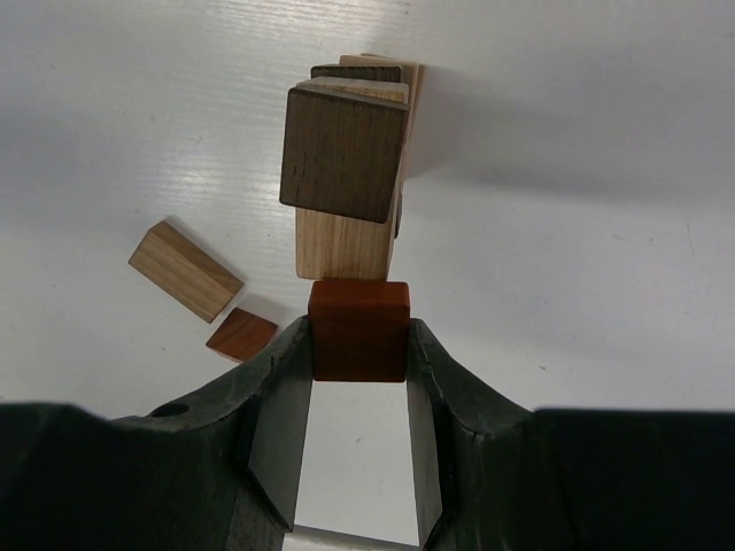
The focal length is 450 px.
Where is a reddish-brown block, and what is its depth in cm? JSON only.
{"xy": [358, 327], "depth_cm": 13.6}
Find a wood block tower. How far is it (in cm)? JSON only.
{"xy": [345, 155], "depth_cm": 11.2}
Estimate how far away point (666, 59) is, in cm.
19.7
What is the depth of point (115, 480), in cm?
4.4
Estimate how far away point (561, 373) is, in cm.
27.7
